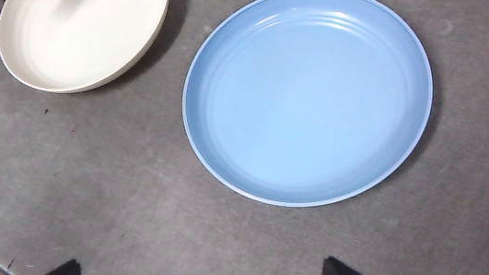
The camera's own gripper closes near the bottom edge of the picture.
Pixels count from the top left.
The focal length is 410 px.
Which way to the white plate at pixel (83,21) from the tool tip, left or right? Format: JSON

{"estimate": "left"}

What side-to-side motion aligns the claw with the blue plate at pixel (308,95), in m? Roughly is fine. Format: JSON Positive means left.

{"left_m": -0.09}

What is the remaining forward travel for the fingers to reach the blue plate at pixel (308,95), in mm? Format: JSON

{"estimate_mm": 260}

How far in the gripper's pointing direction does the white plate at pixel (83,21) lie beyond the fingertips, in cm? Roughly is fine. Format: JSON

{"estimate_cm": 38}

